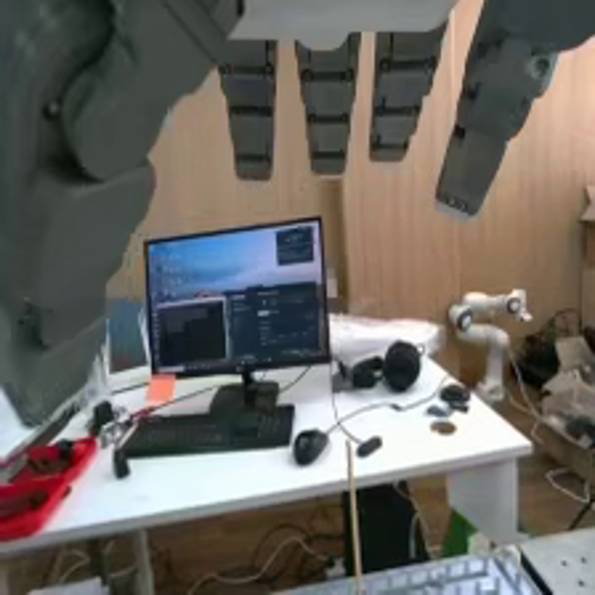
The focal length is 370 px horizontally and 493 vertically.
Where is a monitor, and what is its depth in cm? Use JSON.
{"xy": [245, 301], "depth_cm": 108.8}
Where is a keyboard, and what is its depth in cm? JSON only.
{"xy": [245, 431], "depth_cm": 92.6}
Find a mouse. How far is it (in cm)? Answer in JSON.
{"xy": [309, 444], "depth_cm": 80.8}
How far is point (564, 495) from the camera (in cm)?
182.4
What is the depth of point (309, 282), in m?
1.07
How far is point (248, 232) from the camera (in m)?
1.09
